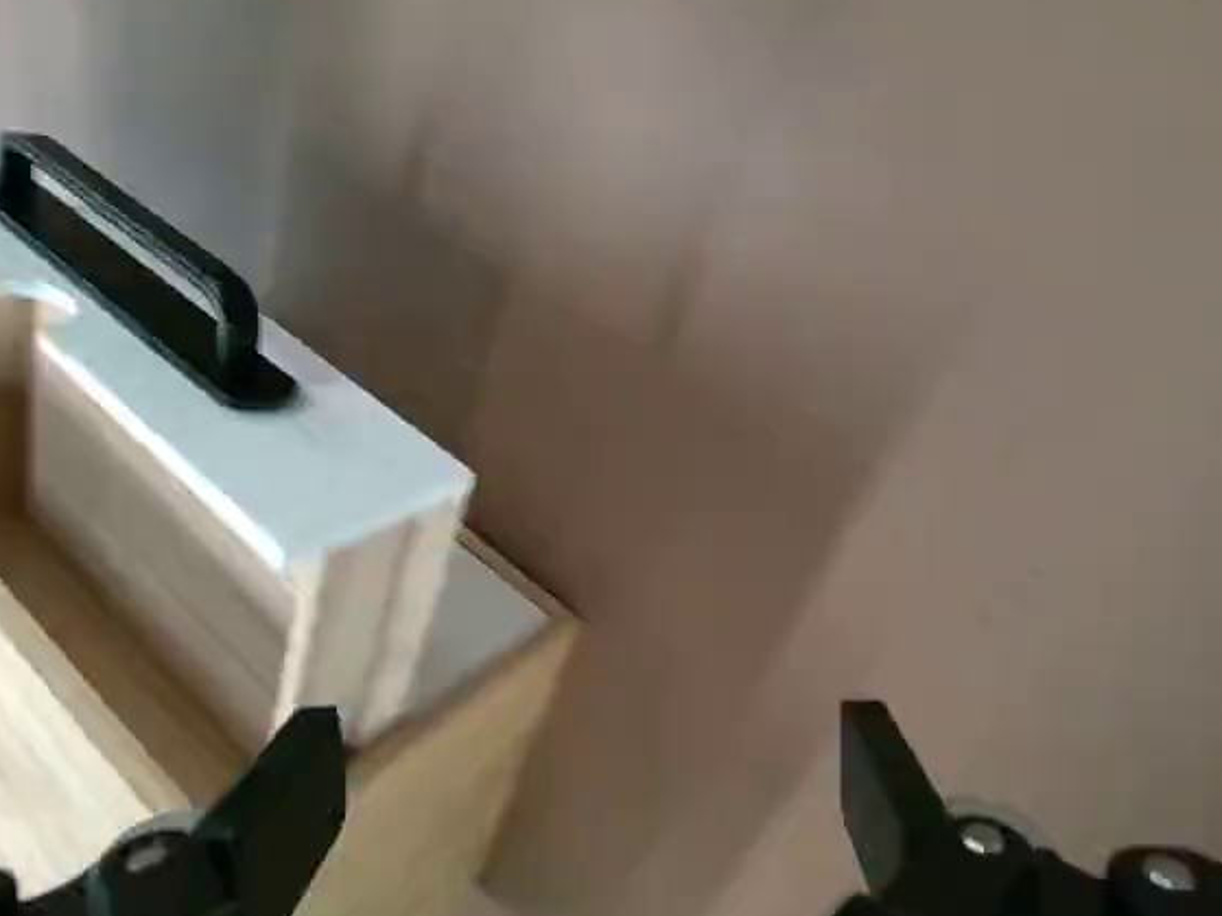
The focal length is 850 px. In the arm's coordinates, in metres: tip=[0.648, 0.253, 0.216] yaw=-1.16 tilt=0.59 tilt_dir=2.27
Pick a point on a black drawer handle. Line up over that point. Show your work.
Black drawer handle: at (132, 291)
Going straight down, the gripper lands at: (917, 426)
Gap right in the picture ≈ -0.255 m
Gap up in the picture ≈ 0.054 m
Picture right, in the arm's axes = (cos(yaw), sin(yaw)) = (cos(-1.16), sin(-1.16)) = (0.399, -0.917)
Picture up, in the arm's axes = (-sin(yaw), cos(yaw)) = (0.917, 0.399)
Move = gap right × picture right + gap up × picture up = -0.255 × (0.399, -0.917) + 0.054 × (0.917, 0.399) = (-0.052, 0.255) m
New position = tip + move = (0.648, 0.253) + (-0.052, 0.255) = (0.596, 0.508) m
Distance to move = √((-0.052)² + 0.255²) = 0.260 m
Lined up to begin with (within 0.02 m)? 0.260 ≥ 0.02, so no
